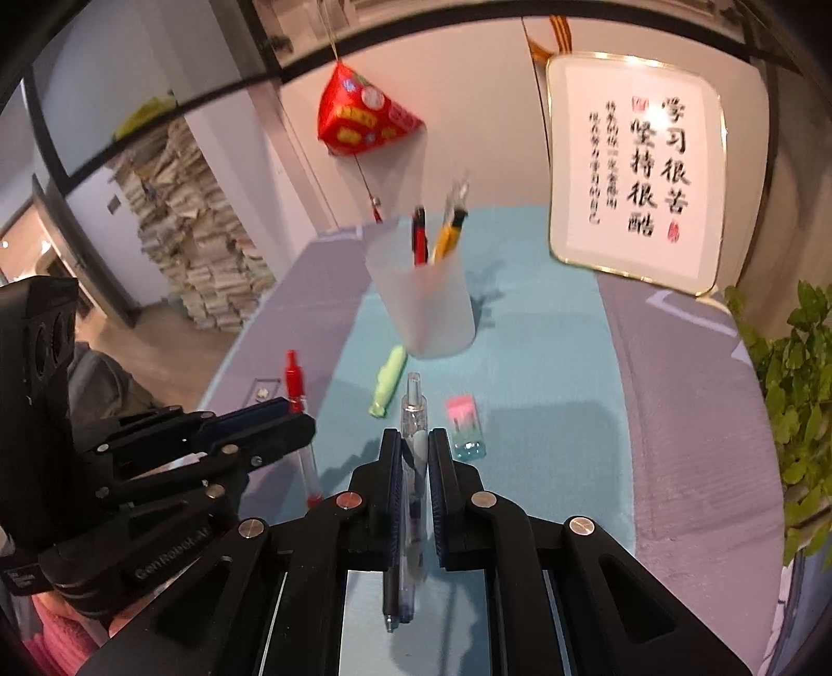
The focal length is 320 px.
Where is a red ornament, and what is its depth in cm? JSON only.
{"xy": [359, 118], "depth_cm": 41.9}
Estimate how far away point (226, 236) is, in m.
0.920
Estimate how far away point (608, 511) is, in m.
0.156
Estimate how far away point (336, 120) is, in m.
0.402
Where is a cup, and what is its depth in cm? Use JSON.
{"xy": [426, 301], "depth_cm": 22.8}
